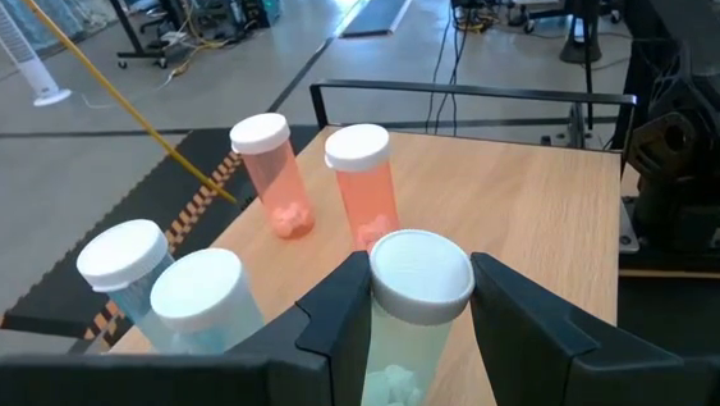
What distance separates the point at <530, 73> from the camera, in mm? Looks like 2462 mm.
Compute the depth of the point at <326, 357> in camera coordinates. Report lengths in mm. The point at <326, 357> sits about 61 mm away.
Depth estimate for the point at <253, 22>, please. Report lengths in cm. Somewhere near 411.4 cm.
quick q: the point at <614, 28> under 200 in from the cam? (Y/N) Y
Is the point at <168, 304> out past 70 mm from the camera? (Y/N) Y
